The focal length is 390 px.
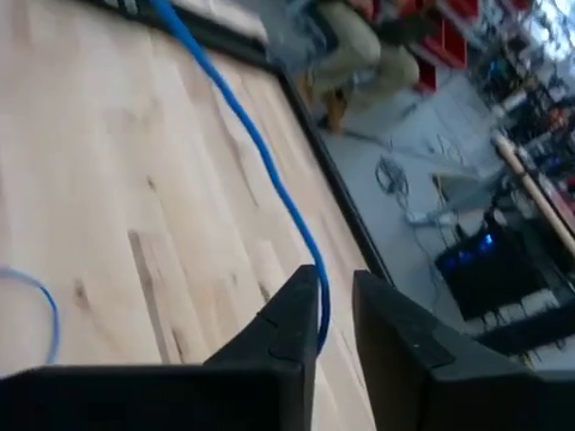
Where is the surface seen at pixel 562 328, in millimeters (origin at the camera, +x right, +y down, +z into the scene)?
(1124, 463, 1533)

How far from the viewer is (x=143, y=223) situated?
382 mm

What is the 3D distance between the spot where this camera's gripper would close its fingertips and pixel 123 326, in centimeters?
26.6

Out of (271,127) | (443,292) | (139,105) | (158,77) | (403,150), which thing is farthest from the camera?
(403,150)

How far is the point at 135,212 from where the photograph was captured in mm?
382

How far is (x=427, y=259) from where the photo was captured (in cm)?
250.5

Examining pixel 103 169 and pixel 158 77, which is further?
pixel 158 77

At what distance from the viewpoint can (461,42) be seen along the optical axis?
3259 mm

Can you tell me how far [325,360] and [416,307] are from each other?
389 millimetres

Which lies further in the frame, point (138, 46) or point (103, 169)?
point (138, 46)

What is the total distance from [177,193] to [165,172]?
1.08 inches

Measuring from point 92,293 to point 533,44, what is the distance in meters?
4.85

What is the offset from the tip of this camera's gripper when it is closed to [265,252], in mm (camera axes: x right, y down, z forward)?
(-40, 25, 359)

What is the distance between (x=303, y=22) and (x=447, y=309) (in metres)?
1.87

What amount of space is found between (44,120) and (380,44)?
1.96m

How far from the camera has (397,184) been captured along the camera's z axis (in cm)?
280.5

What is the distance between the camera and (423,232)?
2.67 m

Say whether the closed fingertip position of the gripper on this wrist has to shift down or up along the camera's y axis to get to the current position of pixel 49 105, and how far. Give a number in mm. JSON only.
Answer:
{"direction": "up", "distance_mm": 126}

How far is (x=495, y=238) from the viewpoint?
230.2 cm

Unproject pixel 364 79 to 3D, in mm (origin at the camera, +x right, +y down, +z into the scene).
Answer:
(450, -790, 2238)

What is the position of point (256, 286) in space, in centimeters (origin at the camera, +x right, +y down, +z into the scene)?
(-3.4, 7.9, 43.1)

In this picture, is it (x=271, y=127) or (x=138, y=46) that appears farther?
(x=271, y=127)

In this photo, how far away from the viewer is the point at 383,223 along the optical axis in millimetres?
2371

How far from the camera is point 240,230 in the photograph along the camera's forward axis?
1.512 ft

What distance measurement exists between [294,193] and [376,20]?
1.95m

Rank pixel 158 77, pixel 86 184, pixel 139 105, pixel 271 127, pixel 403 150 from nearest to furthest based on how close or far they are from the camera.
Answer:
pixel 86 184 → pixel 139 105 → pixel 158 77 → pixel 271 127 → pixel 403 150

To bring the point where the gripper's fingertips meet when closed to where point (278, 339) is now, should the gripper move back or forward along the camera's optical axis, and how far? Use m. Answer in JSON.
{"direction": "back", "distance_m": 0.043}
